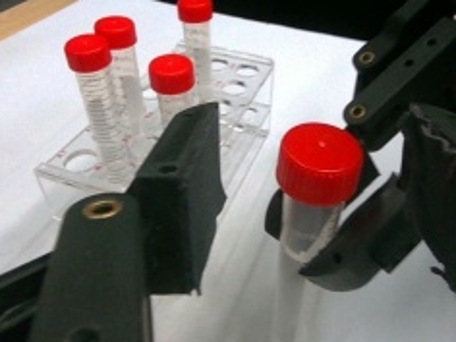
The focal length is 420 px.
What gripper opening do I need for the red cap seen at x=321, y=149? Roughly is fine. -> 0.02 metres
What is the distance between the camera and the red cap seen at x=321, y=149? Roughly is fine. -> 0.10 metres
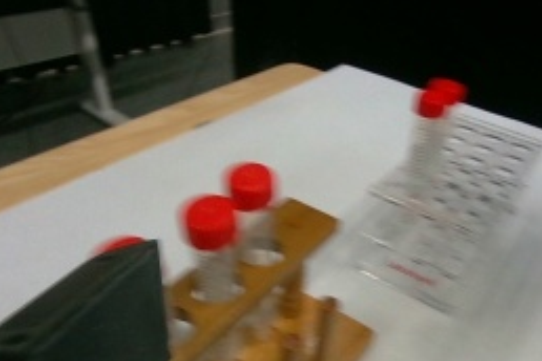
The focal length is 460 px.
What is the distance between the camera and the red cap seen at x=251, y=175? Roughly is fine. -> 0.19 metres
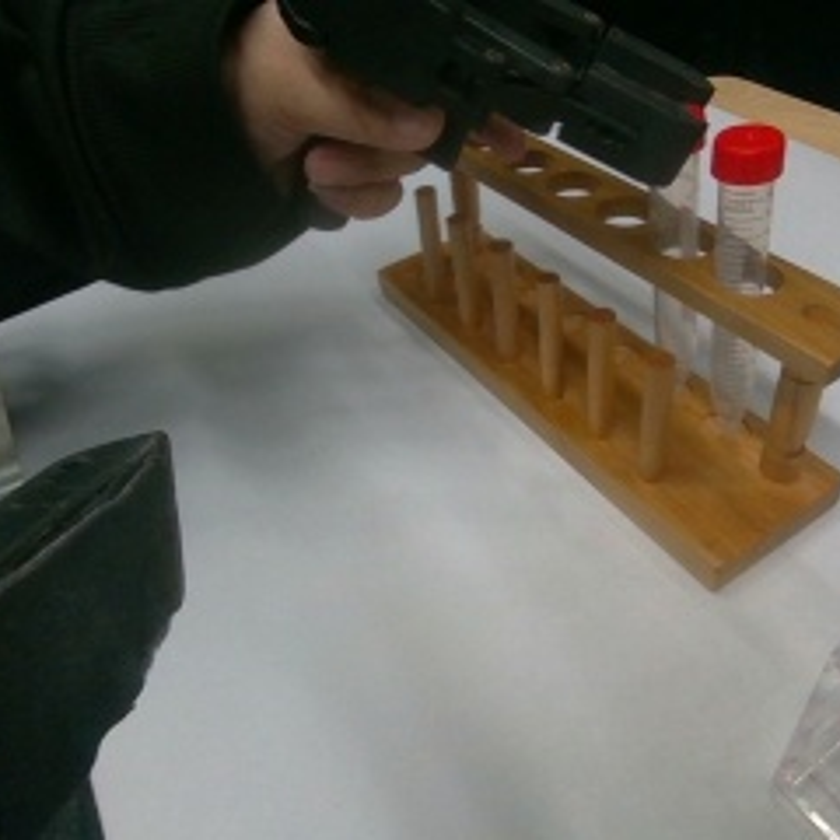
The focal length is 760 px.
What is the distance between the camera and the light wooden test-tube rack? Roughly is fine. -> 0.28 metres
